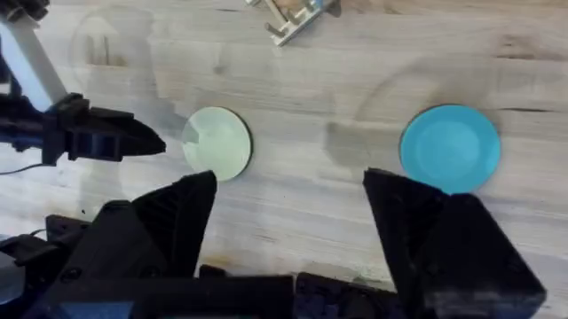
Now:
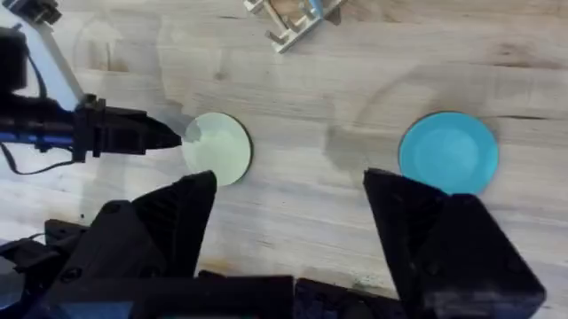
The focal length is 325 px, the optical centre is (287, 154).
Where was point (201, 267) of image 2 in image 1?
[201, 262]
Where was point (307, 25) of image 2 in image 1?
[307, 17]
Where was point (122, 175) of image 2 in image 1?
[123, 171]
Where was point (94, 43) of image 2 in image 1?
[92, 38]
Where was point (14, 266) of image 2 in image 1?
[14, 260]
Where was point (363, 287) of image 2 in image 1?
[364, 281]
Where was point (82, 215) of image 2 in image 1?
[82, 211]
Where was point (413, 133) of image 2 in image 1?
[414, 126]
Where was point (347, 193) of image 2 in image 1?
[348, 188]
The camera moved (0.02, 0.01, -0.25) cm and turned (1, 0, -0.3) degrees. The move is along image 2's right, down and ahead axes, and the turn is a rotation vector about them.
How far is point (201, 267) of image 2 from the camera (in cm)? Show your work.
Match in image 1: (201, 262)
Lens distortion: small
Without the rotation = (201, 262) rotated by (-1, 0, 0.3) degrees = (200, 268)
Shift in x = 200 - 201 = -1 px, too small to triangulate
Depth by eye: about 55.3 cm
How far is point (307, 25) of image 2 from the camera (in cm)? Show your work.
Match in image 1: (307, 17)
Lens distortion: small
Without the rotation = (307, 17) rotated by (-1, 0, 0.3) degrees = (308, 24)
Shift in x = 308 - 307 = 1 px, too small to triangulate
Depth by eye: about 42.9 cm
